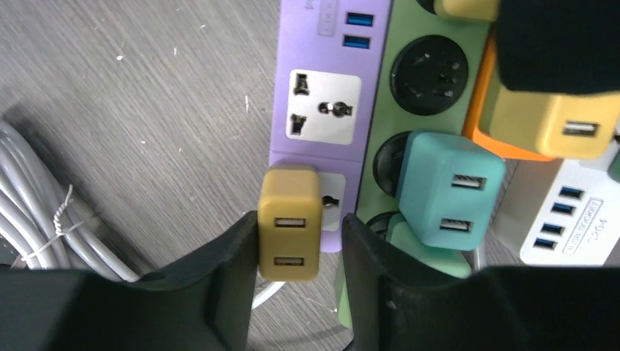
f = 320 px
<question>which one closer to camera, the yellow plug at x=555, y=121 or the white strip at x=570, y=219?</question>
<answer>The yellow plug.</answer>
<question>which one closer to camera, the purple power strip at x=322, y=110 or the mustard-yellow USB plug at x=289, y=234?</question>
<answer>The mustard-yellow USB plug.</answer>
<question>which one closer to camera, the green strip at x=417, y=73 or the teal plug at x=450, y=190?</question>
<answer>The teal plug.</answer>
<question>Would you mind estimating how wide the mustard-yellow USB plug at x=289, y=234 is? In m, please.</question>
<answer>Best guess: 0.025 meters.</answer>
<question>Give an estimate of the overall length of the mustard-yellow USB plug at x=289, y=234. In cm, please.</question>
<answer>About 5.0 centimeters, I think.</answer>
